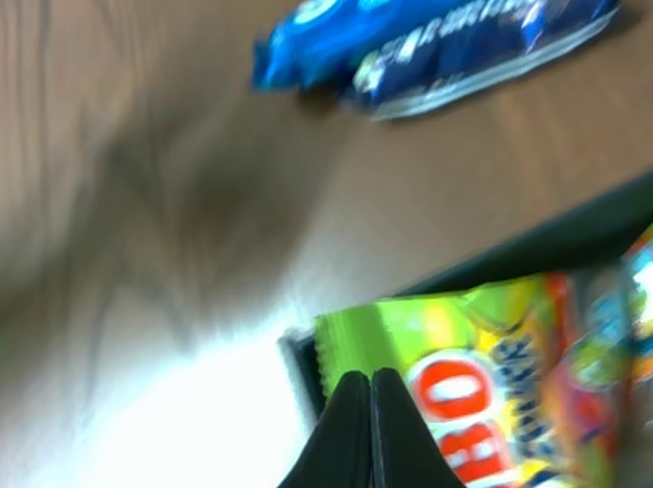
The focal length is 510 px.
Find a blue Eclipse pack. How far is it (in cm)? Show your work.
Location: (525, 24)
Opposite edges: (467, 2), (502, 80)
Size in pixels = sqrt((502 - 467)**2 + (80 - 2)**2) = 85 px
Physical size ~ 4.1 cm
Distance = focal length * physical size / size in pixels = 510 * 4.1 / 85 = 24.6 cm
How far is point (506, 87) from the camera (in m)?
0.257
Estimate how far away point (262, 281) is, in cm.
26.0
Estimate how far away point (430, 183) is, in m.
0.252
